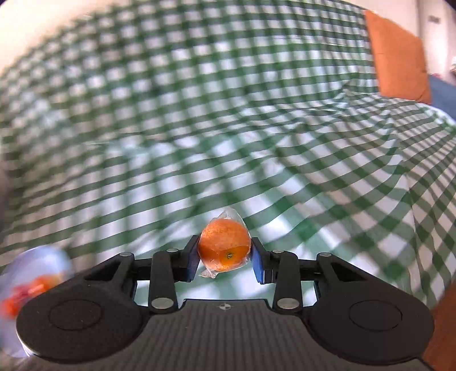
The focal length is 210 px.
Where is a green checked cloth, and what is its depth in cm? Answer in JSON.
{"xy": [154, 116], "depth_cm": 50.4}
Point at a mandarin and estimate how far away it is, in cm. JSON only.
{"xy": [224, 245], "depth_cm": 12.1}
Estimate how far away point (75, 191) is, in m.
0.395
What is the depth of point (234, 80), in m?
0.538
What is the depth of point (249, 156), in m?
0.407
